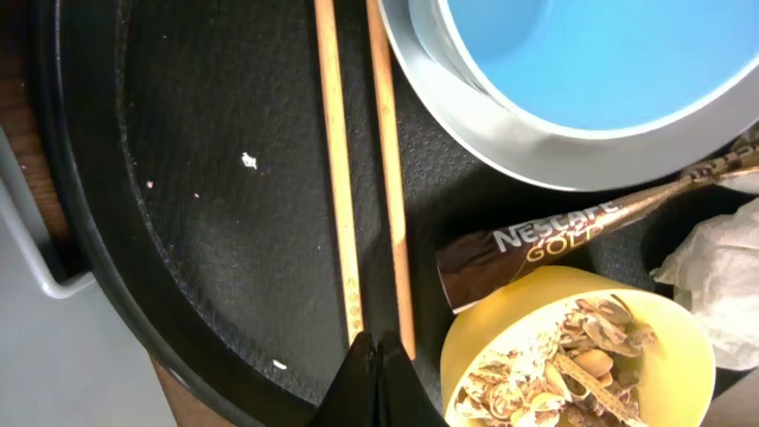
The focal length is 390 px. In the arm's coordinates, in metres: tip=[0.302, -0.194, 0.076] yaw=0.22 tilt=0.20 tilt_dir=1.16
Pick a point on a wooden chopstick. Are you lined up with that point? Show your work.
Wooden chopstick: at (377, 37)
Spot straight below the gripper: (357, 237)
Offset right in the image ≈ 0.008 m
Offset up in the image ≈ 0.081 m
Image right, in the arm's axes = (cos(yaw), sin(yaw)) = (cos(0.22), sin(0.22)) = (0.976, 0.218)
Image up, in the arm's axes = (-sin(yaw), cos(yaw)) = (-0.218, 0.976)
Move = offset right * image right + offset up * image up = 0.008 * (0.976, 0.218) + 0.081 * (-0.218, 0.976) = (-0.010, 0.081) m
New position = tip + move = (0.302, -0.194) + (-0.010, 0.081) = (0.292, -0.113) m
Length of the move = sqrt((-0.010)^2 + 0.081^2) = 0.082 m
Lined up (within 0.02 m)? 0.082 >= 0.02, so no
